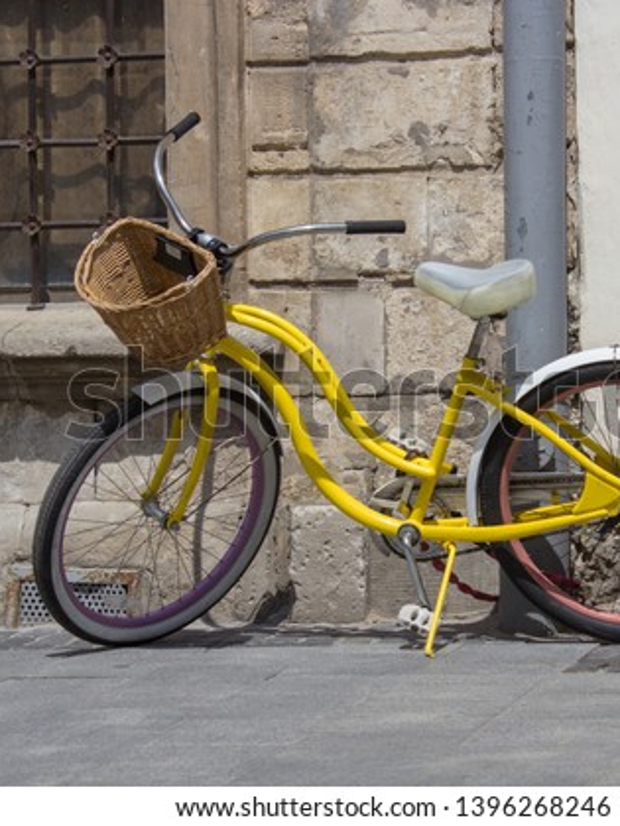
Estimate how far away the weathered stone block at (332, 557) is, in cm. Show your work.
Edges: (328, 505), (327, 625)
Actual size ≈ 36.9 cm
Size in pixels = √((328 - 327)² + (625 - 505)²) = 120 px
Focal length ≈ 3280 px
Distance from the camera = focal length × actual size / size in pixels = 3280 × 36.9 / 120 = 1008.6 cm
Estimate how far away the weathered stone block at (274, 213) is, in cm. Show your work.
Edges: (277, 175), (277, 280)
Actual size ≈ 32.8 cm
Size in pixels = 280 - 175 = 105 px
Distance from the camera = focal length × actual size / size in pixels = 3280 × 32.8 / 105 = 1024.6 cm
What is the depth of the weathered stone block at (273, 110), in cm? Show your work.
Edges: (276, 68), (276, 151)
Actual size ≈ 25.9 cm
Size in pixels = 151 - 68 = 83 px
Distance from the camera = focal length × actual size / size in pixels = 3280 × 25.9 / 83 = 1023.5 cm
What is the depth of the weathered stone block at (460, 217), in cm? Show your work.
Edges: (465, 171), (465, 263)
Actual size ≈ 28.2 cm
Size in pixels = 263 - 171 = 92 px
Distance from the camera = focal length × actual size / size in pixels = 3280 × 28.2 / 92 = 1005.4 cm
